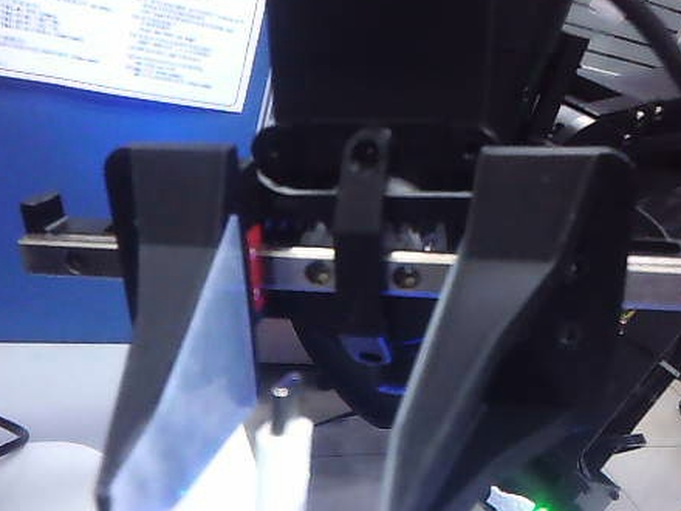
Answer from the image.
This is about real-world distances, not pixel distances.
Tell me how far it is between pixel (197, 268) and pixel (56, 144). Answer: About 351 millimeters, straight-line.
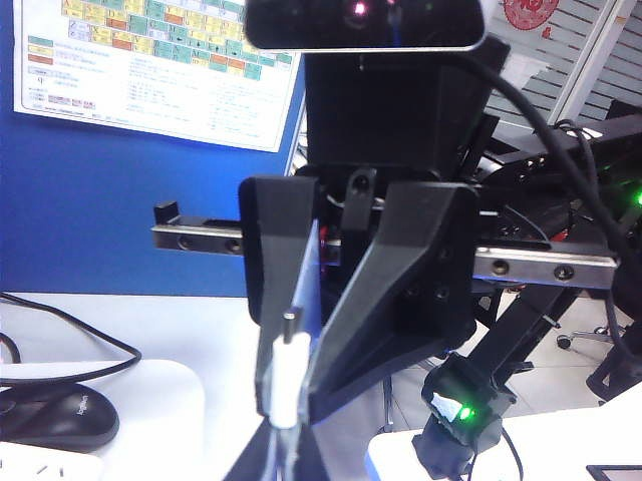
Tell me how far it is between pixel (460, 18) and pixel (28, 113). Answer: About 394 millimeters, straight-line.
